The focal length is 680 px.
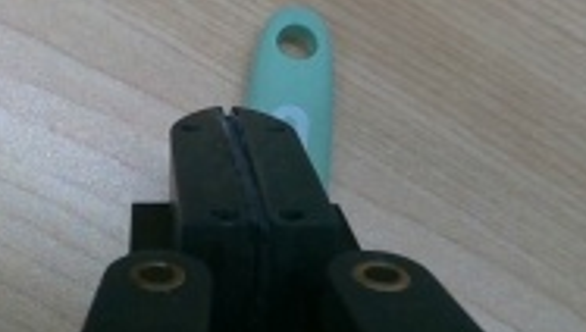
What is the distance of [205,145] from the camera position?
9.6cm

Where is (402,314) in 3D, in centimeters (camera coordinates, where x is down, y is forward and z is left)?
(1.4, 6.9, -1.0)

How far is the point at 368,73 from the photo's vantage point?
0.14 meters

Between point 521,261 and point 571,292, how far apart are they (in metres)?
0.01

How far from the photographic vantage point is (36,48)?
130 millimetres

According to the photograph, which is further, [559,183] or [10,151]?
[559,183]

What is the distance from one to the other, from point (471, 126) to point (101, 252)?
78 millimetres

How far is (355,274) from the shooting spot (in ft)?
0.25

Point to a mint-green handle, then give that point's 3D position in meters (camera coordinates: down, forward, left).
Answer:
(296, 61), at (-0.021, 0.136, 0.000)

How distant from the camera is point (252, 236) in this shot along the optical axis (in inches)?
3.13

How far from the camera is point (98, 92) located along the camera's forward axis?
0.430ft

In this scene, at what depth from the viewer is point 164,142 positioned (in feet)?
0.43

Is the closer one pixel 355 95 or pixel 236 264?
pixel 236 264

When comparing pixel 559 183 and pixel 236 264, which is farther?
pixel 559 183

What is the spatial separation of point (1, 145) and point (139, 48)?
0.03 m

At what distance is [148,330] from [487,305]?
9.0 centimetres

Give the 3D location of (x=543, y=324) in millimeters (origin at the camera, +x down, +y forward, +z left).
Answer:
(29, 139, -45)

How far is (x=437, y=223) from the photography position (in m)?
0.14
